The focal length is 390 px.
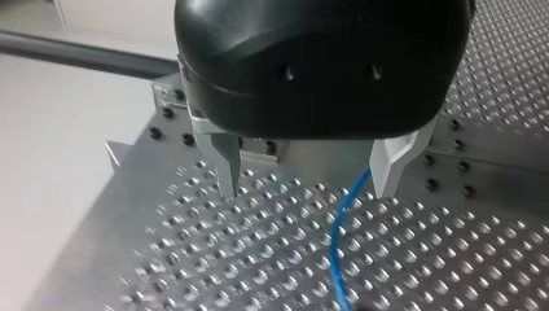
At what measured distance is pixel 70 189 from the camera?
1.173 m

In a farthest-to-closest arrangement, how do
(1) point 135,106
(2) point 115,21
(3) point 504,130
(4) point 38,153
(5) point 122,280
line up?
(2) point 115,21 → (1) point 135,106 → (4) point 38,153 → (3) point 504,130 → (5) point 122,280

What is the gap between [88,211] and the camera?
28.4 cm

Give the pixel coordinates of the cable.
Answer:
(334, 240)

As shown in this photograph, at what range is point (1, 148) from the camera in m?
1.257

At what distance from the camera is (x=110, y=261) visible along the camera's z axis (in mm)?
258

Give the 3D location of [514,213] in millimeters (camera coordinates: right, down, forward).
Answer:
(190, 37, 319)

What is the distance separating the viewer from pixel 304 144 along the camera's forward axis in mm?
355

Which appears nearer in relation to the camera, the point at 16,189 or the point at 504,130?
the point at 504,130

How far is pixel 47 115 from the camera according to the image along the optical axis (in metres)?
1.370

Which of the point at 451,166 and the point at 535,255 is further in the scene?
the point at 451,166

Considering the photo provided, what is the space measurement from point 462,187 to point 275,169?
0.523 feet

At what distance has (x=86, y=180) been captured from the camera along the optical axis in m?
1.199

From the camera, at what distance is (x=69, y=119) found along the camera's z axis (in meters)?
1.366

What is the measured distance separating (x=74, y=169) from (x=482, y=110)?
1174 millimetres

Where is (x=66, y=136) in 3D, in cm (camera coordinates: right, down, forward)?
(-70.6, -10.3, 131.5)

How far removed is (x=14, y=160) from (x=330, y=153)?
123.7cm

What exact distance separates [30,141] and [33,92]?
27.0 cm
